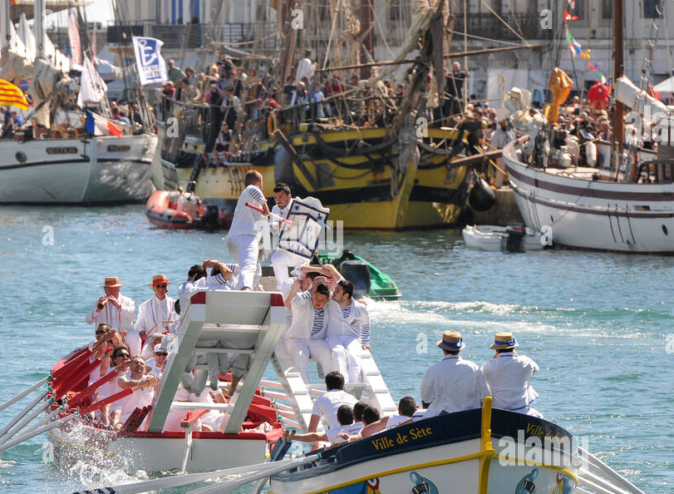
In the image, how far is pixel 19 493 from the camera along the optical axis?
21.9 metres

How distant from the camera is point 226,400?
74.0ft

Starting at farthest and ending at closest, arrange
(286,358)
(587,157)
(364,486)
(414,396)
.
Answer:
(587,157)
(414,396)
(286,358)
(364,486)

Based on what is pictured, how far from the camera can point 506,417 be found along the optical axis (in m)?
16.9

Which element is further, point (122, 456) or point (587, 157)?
point (587, 157)

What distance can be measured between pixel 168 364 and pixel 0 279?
26.1 meters

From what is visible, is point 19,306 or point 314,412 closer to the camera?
point 314,412

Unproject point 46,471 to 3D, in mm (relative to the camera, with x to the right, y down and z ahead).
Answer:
(-3668, 2835, 23310)

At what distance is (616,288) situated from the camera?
137ft

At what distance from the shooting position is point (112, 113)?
236ft

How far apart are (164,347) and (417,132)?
3214 centimetres

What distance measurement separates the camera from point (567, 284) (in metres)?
42.7

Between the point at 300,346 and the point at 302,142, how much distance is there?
33.5 meters

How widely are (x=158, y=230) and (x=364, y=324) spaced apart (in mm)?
36292

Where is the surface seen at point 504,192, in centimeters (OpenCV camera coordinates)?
(514, -167, 5731)

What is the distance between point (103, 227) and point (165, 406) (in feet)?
127

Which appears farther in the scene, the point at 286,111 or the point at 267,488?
the point at 286,111

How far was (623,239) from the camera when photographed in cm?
4874

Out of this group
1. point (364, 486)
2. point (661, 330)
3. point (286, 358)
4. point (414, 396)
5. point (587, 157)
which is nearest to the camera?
point (364, 486)

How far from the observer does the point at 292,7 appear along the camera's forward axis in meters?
60.9

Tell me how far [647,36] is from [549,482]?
51.4m

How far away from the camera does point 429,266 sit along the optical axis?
46.5 metres

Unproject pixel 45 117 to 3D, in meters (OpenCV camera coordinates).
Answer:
(-10.55, -4.68, 67.06)
